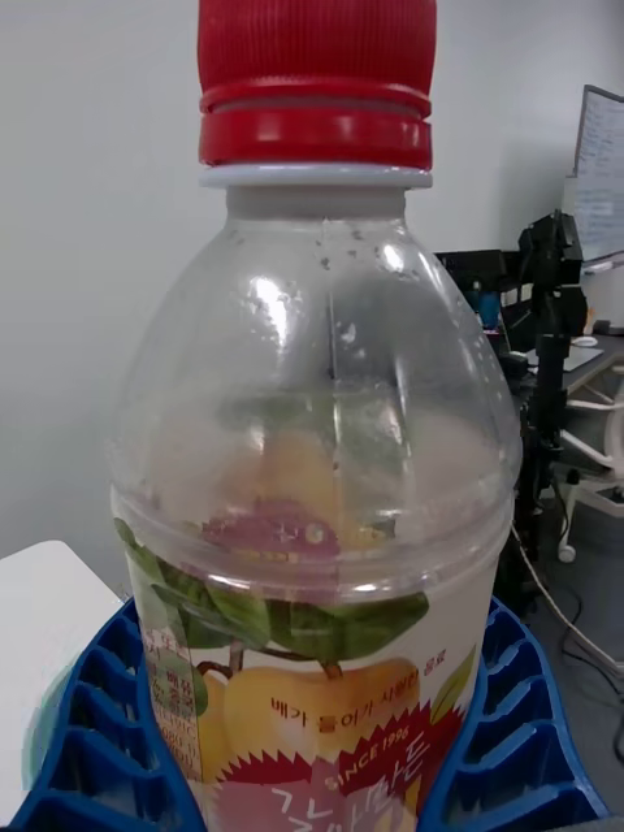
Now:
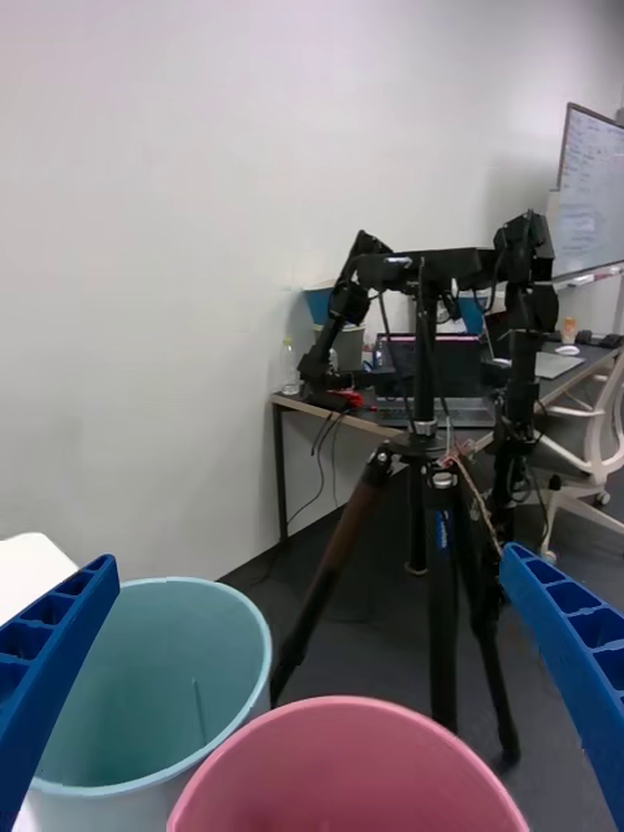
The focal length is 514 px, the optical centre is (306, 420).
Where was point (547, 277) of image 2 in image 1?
[576, 279]
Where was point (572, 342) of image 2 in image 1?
[590, 332]
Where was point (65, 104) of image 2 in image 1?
[74, 105]
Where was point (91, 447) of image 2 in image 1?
[107, 449]
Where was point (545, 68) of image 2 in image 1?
[561, 49]
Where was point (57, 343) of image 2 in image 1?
[72, 346]
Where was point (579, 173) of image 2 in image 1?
[596, 158]
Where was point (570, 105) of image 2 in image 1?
[587, 88]
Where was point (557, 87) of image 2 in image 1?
[573, 69]
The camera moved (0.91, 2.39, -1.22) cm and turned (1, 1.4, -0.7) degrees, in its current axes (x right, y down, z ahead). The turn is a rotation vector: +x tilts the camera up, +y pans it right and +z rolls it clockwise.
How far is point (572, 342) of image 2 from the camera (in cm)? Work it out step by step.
Match in image 1: (590, 332)
Lens distortion: small
Corrected for the turn = (590, 332) rotated by (-1, -1.4, 0.7) degrees = (574, 346)
Shift in y = 346 - 342 = 4 px, too small to triangulate
Estimated depth ≈ 239.9 cm
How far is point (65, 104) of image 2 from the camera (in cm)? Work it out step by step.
Match in image 1: (74, 105)
Lens distortion: small
Corrected for the turn = (74, 105) rotated by (-1, -1.4, 0.7) degrees = (65, 111)
Shift in y = 111 - 104 = 7 px, too small to triangulate
Estimated depth ≈ 119.0 cm
